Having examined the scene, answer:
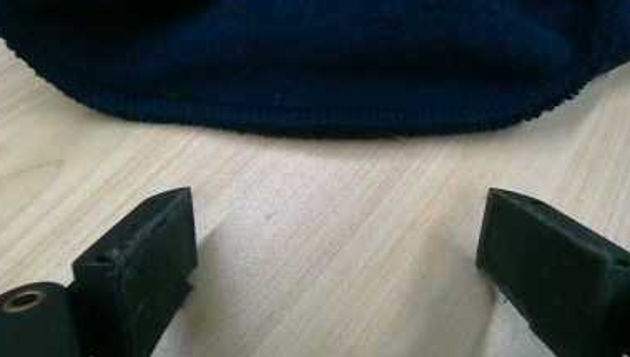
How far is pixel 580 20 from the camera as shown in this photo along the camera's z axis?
119 millimetres

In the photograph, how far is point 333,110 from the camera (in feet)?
0.353

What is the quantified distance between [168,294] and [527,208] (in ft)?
0.254

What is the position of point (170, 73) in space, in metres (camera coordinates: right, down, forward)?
(-0.048, -0.035, 0.120)

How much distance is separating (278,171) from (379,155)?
0.112 ft

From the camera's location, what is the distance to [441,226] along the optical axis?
0.360ft

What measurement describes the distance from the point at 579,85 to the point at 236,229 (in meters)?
0.117

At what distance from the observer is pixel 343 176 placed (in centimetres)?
11.7

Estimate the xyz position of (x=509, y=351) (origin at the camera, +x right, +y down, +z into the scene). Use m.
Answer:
(0.050, 0.045, 0.093)

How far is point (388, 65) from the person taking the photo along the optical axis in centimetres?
10.5

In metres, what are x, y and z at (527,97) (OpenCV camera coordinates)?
(0.071, -0.027, 0.121)

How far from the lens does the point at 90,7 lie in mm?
113

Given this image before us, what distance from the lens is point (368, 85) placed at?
10.8 centimetres

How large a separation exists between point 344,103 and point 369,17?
0.090 feet

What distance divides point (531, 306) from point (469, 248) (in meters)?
0.032

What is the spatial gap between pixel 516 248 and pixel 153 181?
103mm

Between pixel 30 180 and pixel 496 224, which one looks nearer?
pixel 496 224

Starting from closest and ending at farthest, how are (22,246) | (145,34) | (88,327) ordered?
(88,327), (22,246), (145,34)

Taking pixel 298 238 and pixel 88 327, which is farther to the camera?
pixel 298 238

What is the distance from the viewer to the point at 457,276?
0.336 ft

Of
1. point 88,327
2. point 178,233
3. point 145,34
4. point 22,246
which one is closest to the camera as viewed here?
point 88,327

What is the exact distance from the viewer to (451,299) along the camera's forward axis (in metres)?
0.099

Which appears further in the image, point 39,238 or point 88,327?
point 39,238
